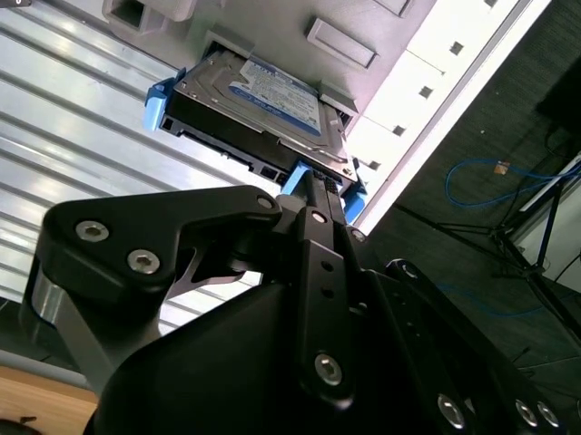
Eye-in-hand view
<question>Is the disk seen at column 259, row 110 at a shallower depth than pixel column 360, row 172?</question>
<answer>yes</answer>
<question>Check: pixel column 72, row 177 nearer than 60 cm to camera?</question>
<answer>yes</answer>
<question>How far does pixel column 518, row 298 sit from the disk seen at column 259, row 110?</question>
<answer>171.3 cm</answer>
<question>In three-dimensional space, how far apart are pixel column 152, row 279 and pixel column 360, row 172?</question>
<answer>30.5 cm</answer>
<question>I need to know which is nearer the camera, pixel column 534, row 267 or pixel column 518, row 298.</question>
<answer>pixel column 534, row 267</answer>
<question>I'd like the distance from the camera to pixel column 19, row 383.</question>
<answer>76.0 cm</answer>
<question>What's the camera depth reading for pixel column 152, row 279?</question>
<answer>7.1 cm</answer>
<question>Find the depth of pixel column 567, row 242.</question>
<answer>123.2 cm</answer>
